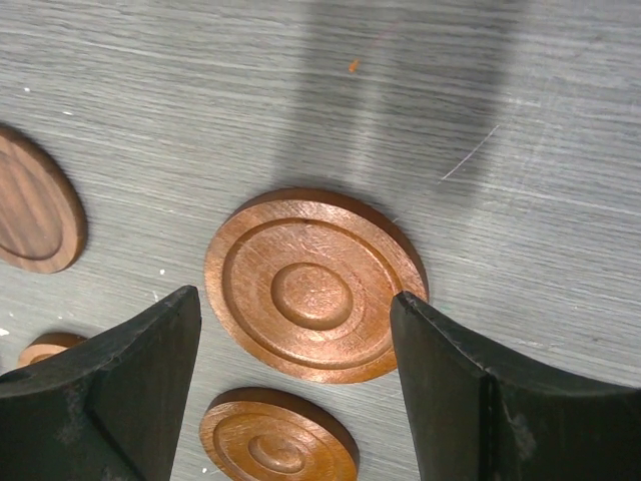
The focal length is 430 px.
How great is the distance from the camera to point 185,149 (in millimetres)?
193

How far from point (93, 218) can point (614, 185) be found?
238 millimetres

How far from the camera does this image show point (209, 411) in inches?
10.89

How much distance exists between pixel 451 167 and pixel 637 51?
6.5 centimetres

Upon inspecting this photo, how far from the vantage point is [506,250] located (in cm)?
18.1

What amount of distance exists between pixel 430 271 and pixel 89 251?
0.613 feet

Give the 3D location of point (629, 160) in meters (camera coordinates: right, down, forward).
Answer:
(0.107, -0.028, 0.154)

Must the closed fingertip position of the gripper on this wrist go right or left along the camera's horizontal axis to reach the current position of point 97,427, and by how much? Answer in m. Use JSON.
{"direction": "left", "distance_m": 0.031}

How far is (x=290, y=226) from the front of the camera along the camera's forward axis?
190 millimetres

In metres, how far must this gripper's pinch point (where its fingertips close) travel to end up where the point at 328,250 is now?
0.048

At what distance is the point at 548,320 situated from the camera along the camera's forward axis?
19.4 cm

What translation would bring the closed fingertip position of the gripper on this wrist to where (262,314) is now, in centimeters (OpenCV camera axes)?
(-2.1, 1.8, 7.3)

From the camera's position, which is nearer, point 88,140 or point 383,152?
point 383,152

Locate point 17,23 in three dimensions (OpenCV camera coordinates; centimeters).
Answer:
(-13.0, -9.3, 18.0)

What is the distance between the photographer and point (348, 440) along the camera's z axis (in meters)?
0.266

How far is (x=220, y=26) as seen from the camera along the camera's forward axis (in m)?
0.162

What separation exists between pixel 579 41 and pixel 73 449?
0.171 m

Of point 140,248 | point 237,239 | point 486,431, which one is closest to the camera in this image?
point 486,431

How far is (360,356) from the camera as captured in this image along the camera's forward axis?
0.218 meters

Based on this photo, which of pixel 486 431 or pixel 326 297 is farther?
pixel 326 297

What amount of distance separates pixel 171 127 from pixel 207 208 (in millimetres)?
41

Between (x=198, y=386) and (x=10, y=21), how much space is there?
0.223 metres

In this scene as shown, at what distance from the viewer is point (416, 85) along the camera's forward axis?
15.7 centimetres

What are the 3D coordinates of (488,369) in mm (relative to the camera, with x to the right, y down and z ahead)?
(31, 24, 81)

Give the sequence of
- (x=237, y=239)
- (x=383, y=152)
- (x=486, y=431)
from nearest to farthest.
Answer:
(x=486, y=431) < (x=383, y=152) < (x=237, y=239)

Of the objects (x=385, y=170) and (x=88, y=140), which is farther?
(x=88, y=140)

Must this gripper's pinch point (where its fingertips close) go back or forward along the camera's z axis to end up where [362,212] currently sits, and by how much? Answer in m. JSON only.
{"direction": "forward", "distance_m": 0.031}
